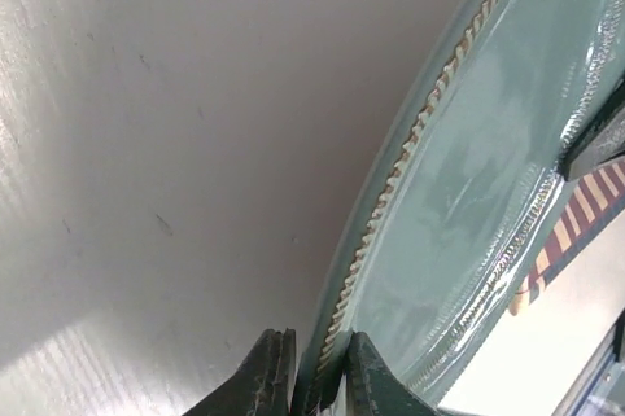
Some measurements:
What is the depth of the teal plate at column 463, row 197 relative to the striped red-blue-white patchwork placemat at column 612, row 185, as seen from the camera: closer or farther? Closer
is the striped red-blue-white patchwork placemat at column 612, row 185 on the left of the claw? No
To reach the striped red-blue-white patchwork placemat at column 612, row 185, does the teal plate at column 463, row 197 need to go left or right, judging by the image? Right
